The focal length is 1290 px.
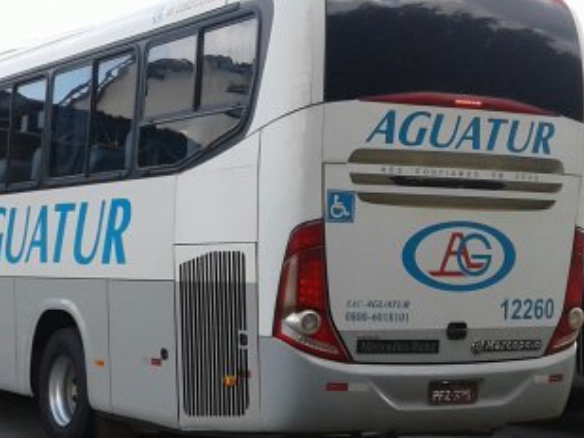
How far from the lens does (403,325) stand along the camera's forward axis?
7913 millimetres

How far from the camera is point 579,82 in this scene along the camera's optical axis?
874cm

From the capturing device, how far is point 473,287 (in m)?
8.13

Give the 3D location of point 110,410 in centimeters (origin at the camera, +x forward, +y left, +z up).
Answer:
(932, 130, -137)

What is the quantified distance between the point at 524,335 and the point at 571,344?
47cm

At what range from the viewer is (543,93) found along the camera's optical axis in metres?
8.50

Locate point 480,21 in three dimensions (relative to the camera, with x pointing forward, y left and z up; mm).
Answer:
(8360, -1232, 1288)

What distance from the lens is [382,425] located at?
7830 millimetres

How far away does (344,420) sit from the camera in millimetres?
7726

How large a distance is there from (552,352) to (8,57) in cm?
580

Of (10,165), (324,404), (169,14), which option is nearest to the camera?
(324,404)

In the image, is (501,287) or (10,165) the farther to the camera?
(10,165)

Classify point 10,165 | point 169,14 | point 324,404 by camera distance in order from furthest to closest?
point 10,165
point 169,14
point 324,404

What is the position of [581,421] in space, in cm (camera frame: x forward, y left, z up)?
(1263, -285, -200)

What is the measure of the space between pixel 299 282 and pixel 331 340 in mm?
405

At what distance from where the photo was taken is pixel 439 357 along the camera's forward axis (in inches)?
315

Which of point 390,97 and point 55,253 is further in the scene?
point 55,253

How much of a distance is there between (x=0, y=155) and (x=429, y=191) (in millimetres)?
4757

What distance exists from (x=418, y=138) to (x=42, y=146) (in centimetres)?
383

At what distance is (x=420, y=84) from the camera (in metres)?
8.01

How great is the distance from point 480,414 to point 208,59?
290 cm

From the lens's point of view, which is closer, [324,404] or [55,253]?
[324,404]

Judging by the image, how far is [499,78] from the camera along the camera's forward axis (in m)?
8.32
